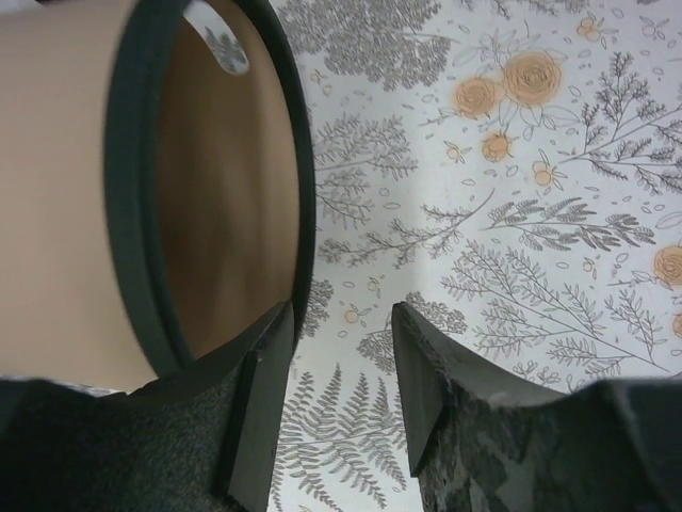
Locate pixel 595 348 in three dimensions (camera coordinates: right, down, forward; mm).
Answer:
(169, 59, 279)

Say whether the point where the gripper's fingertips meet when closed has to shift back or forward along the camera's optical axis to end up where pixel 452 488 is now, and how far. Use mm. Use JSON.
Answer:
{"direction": "back", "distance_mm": 77}

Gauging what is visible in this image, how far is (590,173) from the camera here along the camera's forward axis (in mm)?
285

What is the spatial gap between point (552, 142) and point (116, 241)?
280 mm

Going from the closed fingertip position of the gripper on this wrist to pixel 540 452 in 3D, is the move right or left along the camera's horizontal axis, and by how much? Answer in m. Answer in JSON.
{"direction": "right", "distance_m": 0.022}

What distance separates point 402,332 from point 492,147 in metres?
0.215

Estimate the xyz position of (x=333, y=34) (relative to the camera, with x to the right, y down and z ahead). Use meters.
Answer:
(-0.009, -0.168, 0.307)

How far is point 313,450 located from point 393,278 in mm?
133

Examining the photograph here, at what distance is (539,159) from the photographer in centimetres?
28.9

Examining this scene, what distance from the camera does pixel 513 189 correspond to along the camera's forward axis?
0.289m

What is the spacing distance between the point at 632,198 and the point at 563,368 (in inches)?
4.92

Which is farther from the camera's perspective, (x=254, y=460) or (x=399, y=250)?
(x=399, y=250)

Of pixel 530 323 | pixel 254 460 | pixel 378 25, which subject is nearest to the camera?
pixel 254 460

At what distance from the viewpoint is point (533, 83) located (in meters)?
0.292

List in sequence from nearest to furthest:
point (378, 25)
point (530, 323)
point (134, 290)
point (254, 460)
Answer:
1. point (254, 460)
2. point (134, 290)
3. point (530, 323)
4. point (378, 25)

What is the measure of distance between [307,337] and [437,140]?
16.8 centimetres

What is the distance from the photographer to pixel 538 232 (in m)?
0.286

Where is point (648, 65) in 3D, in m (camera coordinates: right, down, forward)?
(0.210, -0.135, 0.286)

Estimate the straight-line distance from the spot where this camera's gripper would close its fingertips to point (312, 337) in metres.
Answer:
0.153

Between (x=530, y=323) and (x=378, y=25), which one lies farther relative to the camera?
(x=378, y=25)

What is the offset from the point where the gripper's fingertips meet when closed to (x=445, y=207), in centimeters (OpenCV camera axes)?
(7.2, -5.6, 14.3)

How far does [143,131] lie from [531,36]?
287 millimetres

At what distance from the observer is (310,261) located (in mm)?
298

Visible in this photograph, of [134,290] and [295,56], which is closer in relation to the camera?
[134,290]

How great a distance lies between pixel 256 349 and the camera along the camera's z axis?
101 millimetres

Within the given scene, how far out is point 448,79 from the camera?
11.71 inches

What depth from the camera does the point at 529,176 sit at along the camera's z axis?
0.947ft
